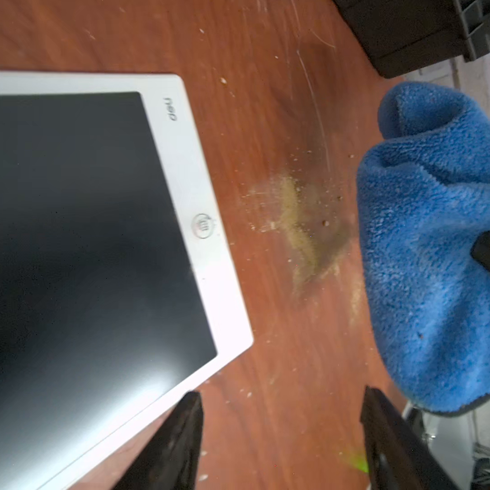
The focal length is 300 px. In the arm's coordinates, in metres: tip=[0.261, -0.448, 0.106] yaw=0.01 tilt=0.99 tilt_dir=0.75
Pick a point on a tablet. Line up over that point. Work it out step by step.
Tablet: pixel (53, 304)
Spot straight below the gripper: (154, 351)
Gap right in the picture ≈ -0.043 m
Gap up in the picture ≈ 0.025 m
Picture right, in the arm's axes = (cos(yaw), sin(yaw)) = (cos(0.01), sin(0.01)) = (1.000, 0.010)
Picture up, in the arm's axes = (-sin(yaw), cos(yaw)) = (-0.010, 1.000)
Move = gap right * picture right + gap up * picture up = -0.043 * (1.000, 0.010) + 0.025 * (-0.010, 1.000) = (-0.043, 0.025) m
Goal = tip + move = (0.261, -0.448) + (-0.043, 0.025) = (0.218, -0.423) m
Distance to move = sqrt((-0.043)^2 + 0.025^2) = 0.050 m
Lined up to begin with (within 0.02 m)? 0.050 >= 0.02, so no
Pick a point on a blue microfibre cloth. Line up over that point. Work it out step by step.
Blue microfibre cloth: pixel (447, 183)
Spot straight below the gripper: (154, 351)
Gap right in the picture ≈ 0.110 m
Gap up in the picture ≈ 0.082 m
Picture right, in the arm's axes = (cos(yaw), sin(yaw)) = (cos(0.01), sin(0.01)) = (1.000, 0.010)
Picture up, in the arm's axes = (-sin(yaw), cos(yaw)) = (-0.010, 1.000)
Move = gap right * picture right + gap up * picture up = 0.110 * (1.000, 0.010) + 0.082 * (-0.010, 1.000) = (0.109, 0.083) m
Goal = tip + move = (0.261, -0.448) + (0.109, 0.083) = (0.370, -0.365) m
Distance to move = sqrt(0.109^2 + 0.083^2) = 0.137 m
Lined up to begin with (within 0.02 m)? 0.137 >= 0.02, so no
